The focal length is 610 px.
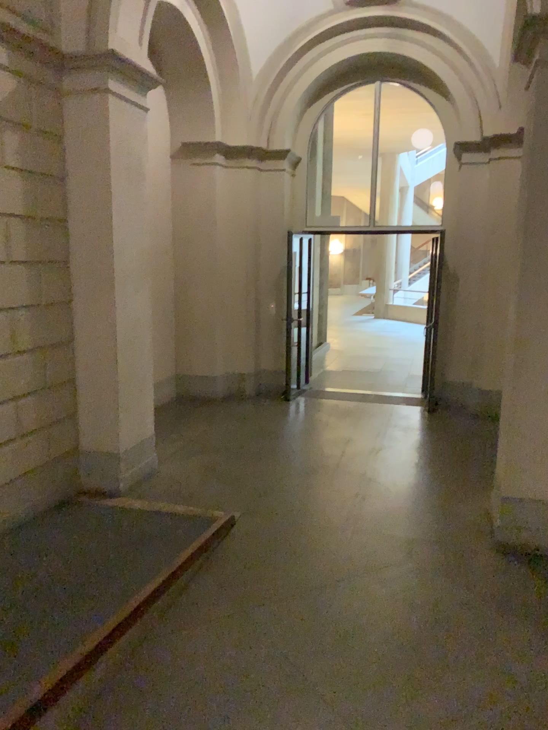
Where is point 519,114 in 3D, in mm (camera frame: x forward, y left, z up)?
(3896, -1567, 1597)

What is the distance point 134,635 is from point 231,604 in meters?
0.53

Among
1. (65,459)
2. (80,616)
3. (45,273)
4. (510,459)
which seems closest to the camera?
(80,616)

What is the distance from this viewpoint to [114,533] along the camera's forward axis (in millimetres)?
3766

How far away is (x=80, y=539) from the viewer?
3.66m

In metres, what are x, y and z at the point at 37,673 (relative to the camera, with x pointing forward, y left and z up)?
(2.36, 0.92, -1.20)

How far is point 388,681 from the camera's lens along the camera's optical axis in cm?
261

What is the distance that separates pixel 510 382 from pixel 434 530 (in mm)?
1099

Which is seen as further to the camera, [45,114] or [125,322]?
[125,322]

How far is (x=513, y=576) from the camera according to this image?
346cm

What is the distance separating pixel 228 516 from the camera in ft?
13.4

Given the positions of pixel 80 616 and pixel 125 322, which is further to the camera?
pixel 125 322

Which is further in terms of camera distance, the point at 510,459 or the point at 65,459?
the point at 65,459

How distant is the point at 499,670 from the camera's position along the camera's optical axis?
106 inches

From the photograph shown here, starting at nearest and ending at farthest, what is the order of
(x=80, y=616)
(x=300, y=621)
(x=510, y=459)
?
(x=80, y=616) → (x=300, y=621) → (x=510, y=459)

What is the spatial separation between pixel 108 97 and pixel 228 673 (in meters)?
3.61

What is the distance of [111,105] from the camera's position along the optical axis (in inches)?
163

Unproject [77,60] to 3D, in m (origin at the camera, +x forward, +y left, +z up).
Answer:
(4.06, 1.32, 2.03)

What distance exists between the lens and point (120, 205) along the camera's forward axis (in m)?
4.27

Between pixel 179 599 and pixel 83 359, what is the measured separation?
6.65 feet

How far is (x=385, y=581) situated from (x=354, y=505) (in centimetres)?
106

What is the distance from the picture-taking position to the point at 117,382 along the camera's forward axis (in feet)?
14.5

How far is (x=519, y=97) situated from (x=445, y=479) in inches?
112
